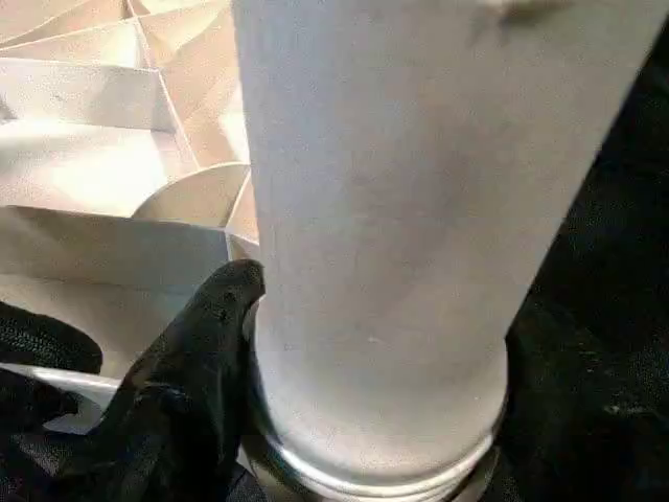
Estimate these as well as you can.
Give the depth of the spot at (376, 476) relative to the camera. [cm] Round it. Leave out the unit.
=> 8
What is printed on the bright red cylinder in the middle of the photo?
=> The cylinder is pale grey rather than bright red, and no printing can be seen on it.
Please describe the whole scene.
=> A large, smooth, pale grey cylinder fills the middle of the view, with a shiny rim at its lower end. Black, glove-like or rubbery shapes sit at the lower left, and the right side is very dark. At the upper left is a cream-coloured structure divided into compartments by thin walls.
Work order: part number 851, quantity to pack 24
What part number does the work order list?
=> The work order lists part number 851.
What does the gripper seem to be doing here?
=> Handling a pale grey cylinder
distance from camera to the spot at (400, 443)? [cm] Round it. Leave out the unit.
=> 7
